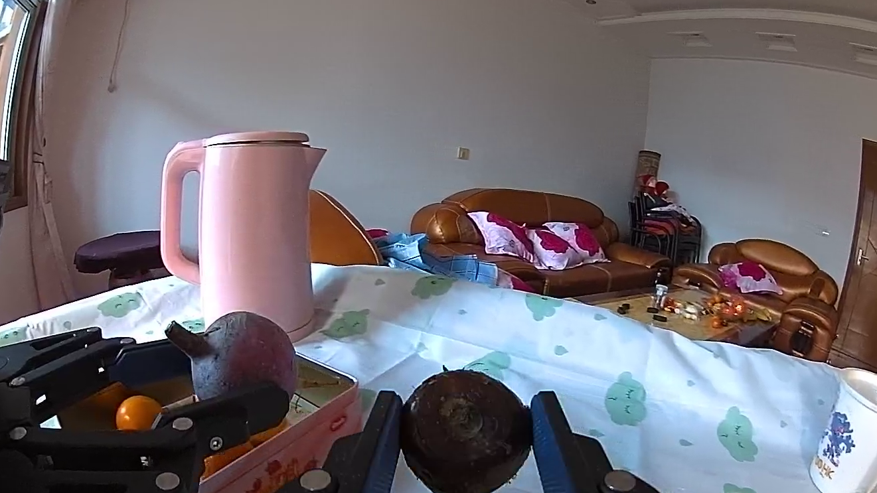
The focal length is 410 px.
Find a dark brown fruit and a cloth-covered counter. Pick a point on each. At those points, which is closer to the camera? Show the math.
Dark brown fruit: pixel (466, 438), depth ~ 11.0 cm
Cloth-covered counter: pixel (658, 391), depth ~ 36.7 cm
Compare the depths: 11.0 < 36.7
Closer to the camera: dark brown fruit
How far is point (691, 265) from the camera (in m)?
3.21
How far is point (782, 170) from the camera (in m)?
2.98
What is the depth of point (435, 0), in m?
2.44
